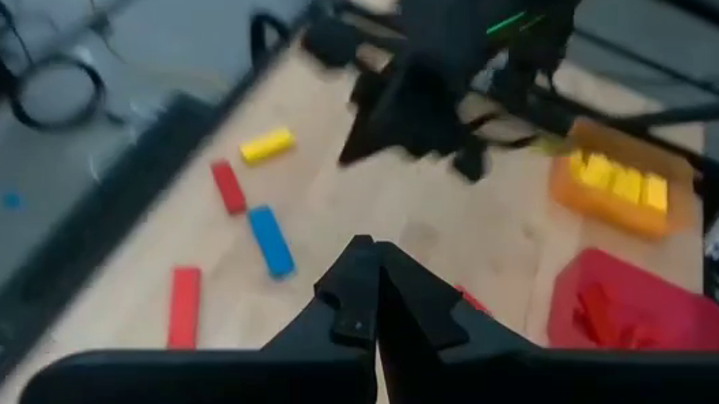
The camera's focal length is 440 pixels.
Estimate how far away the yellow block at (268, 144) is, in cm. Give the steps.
Physical size ≈ 7.4 cm
Opposite edges: (244, 156), (291, 135)
Size in pixels = √((291 - 244)² + (156 - 135)²) = 51 px
Distance = focal length · physical size / size in pixels = 440 · 7.4 / 51 = 63.8 cm
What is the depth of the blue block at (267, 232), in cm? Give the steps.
Physical size ≈ 9.6 cm
Opposite edges: (258, 207), (285, 276)
Size in pixels = √((285 - 258)² + (276 - 207)²) = 74 px
Distance = focal length · physical size / size in pixels = 440 · 9.6 / 74 = 57.1 cm
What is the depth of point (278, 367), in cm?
3.5
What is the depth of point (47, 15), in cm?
182.2
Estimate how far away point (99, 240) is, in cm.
51.8
